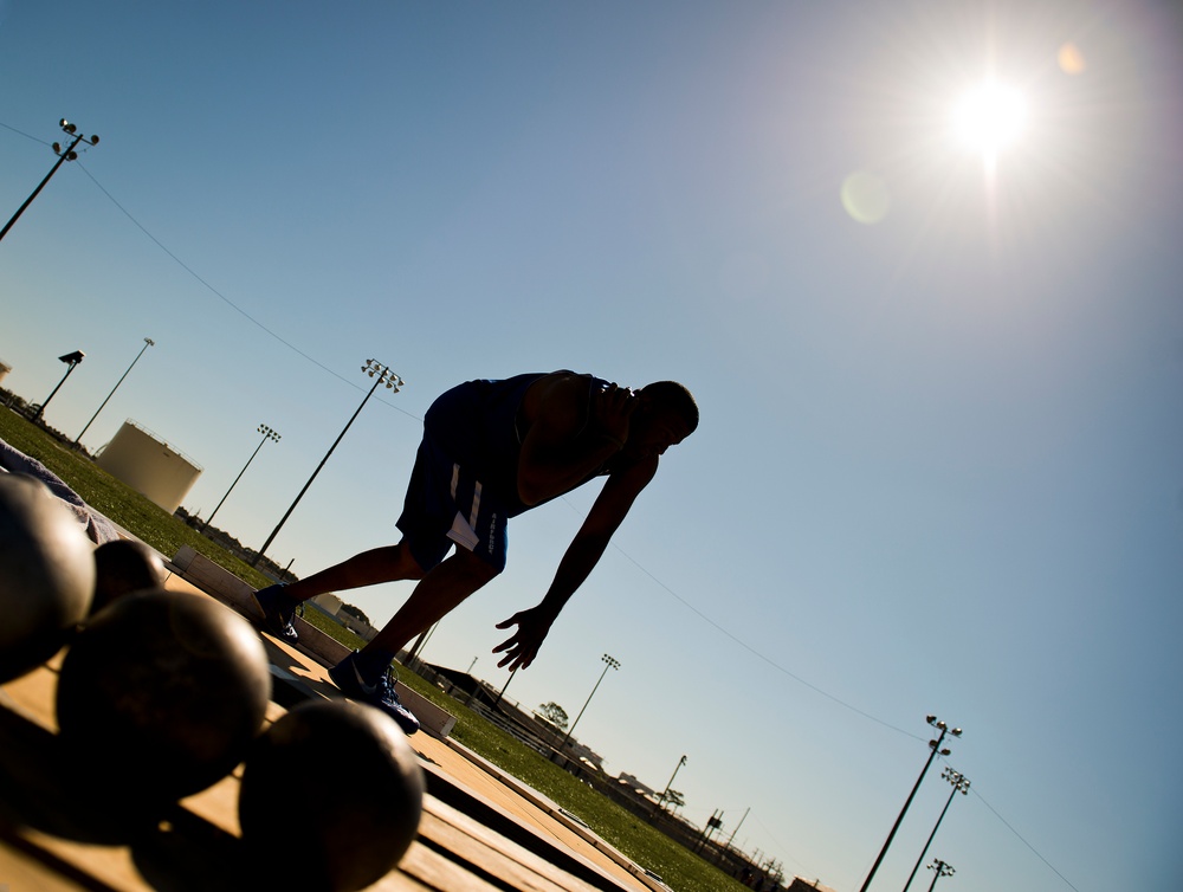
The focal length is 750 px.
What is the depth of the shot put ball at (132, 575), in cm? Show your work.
Edge pixels: (95, 575), (165, 575)
Actual span: about 18.4 cm
Span in pixels = 165 - 95 = 70 px
Depth = focal length * actual span / span in pixels = 750 * 18.4 / 70 = 197.1 cm
